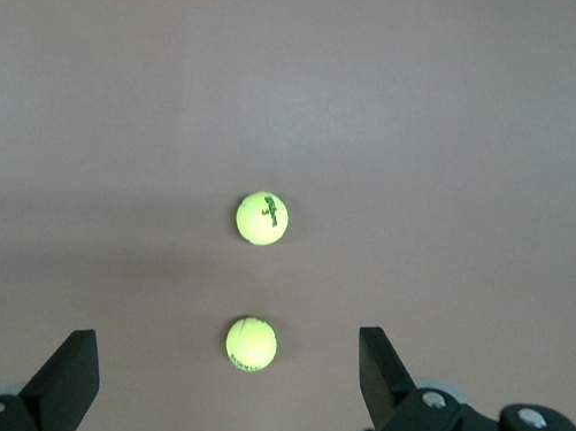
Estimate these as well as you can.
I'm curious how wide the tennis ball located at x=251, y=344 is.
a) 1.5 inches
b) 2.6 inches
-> b)
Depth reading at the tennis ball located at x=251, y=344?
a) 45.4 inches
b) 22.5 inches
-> b)
